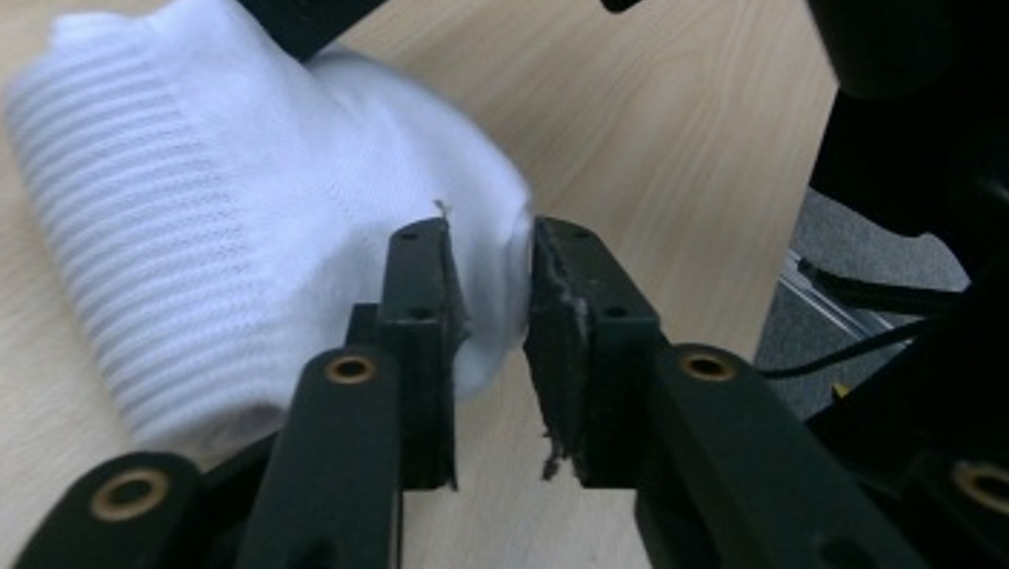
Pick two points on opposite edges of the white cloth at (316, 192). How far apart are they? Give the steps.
Real size ≈ 8.1 cm
Opposite edges: (54, 257), (495, 148)
Size in pixels = √((495 − 54)² + (257 − 148)²) = 454 px
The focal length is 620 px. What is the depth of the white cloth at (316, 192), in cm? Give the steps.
Depth = focal length × real size / size in pixels = 620 × 8.1 / 454 = 11.1 cm
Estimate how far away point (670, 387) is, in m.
0.07
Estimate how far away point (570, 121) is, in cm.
21.1
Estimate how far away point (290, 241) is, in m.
0.09
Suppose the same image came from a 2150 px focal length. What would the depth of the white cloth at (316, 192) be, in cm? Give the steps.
Depth = focal length × real size / size in pixels = 2150 × 8.1 / 454 = 38.4 cm
